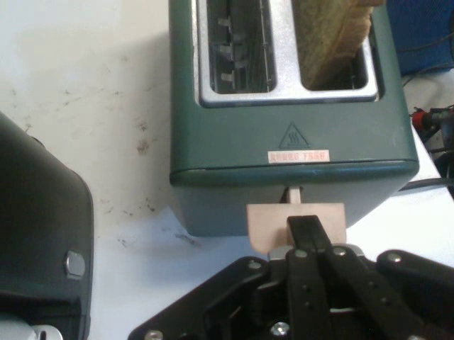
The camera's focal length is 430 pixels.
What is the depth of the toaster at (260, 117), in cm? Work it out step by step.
True size: about 12.2 cm
Edge pixels: (171, 118), (407, 117)
Size in the image = sqrt((407 - 171)^2 + (118 - 117)^2) = 236 px
Distance = focal length * true size / size in the image = 430 * 12.2 / 236 = 22.2 cm
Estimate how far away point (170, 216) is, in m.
0.364
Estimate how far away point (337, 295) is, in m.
0.128
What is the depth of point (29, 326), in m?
0.305
